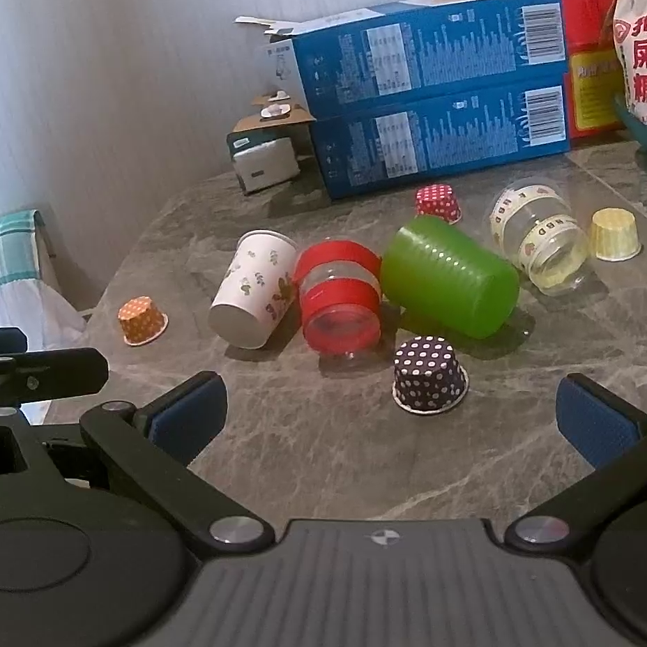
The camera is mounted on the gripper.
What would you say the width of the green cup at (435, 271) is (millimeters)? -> Maybe 61 millimetres.
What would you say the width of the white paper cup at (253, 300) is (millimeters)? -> Maybe 56 millimetres.
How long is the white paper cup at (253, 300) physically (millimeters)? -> 97 millimetres, roughly.
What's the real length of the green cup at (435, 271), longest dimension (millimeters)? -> Looks like 95 millimetres.
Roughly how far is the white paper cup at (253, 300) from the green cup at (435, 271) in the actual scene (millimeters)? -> About 139 millimetres.
